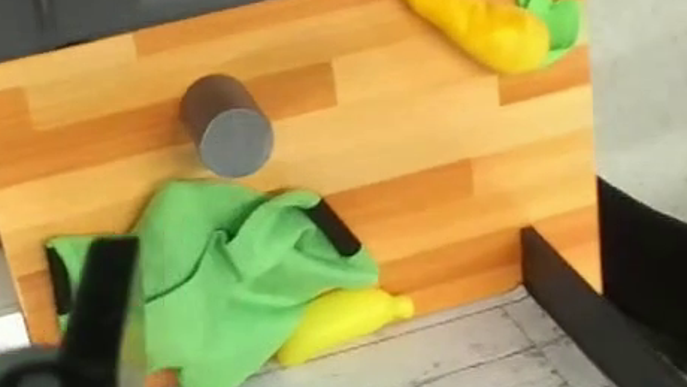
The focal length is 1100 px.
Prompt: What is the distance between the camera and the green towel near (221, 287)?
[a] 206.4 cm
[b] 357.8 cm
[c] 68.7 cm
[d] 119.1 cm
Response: c

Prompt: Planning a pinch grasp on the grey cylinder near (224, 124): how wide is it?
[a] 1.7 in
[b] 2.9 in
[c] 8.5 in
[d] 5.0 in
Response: a

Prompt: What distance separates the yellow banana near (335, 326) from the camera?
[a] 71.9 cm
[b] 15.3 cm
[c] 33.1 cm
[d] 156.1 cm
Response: a

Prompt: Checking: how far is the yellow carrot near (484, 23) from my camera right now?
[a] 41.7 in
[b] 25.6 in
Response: b

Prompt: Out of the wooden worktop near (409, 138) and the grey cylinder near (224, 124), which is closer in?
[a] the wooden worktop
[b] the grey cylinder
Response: b

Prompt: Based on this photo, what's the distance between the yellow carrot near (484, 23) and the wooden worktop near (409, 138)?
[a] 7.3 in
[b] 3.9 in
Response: b

